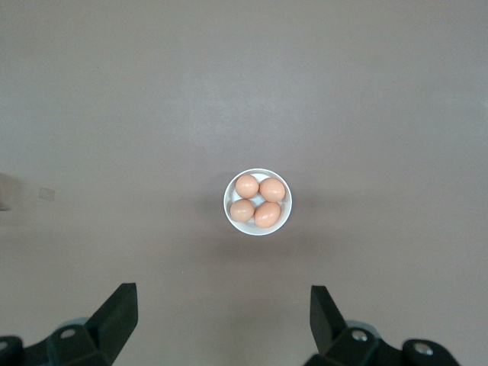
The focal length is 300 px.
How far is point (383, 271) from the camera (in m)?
0.582
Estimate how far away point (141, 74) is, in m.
0.540
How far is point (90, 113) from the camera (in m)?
0.550
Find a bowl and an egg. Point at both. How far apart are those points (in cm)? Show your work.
Bowl: pixel (248, 228), depth ≈ 53.7 cm
Egg: pixel (267, 215), depth ≈ 52.3 cm
Difference in the image plane ≈ 4.2 cm
Depth difference = 53.7 − 52.3 = 1.4 cm
Total distance = √(difference in the image plane² + depth difference²) = √(4.2² + 1.4²) = 4.4 cm
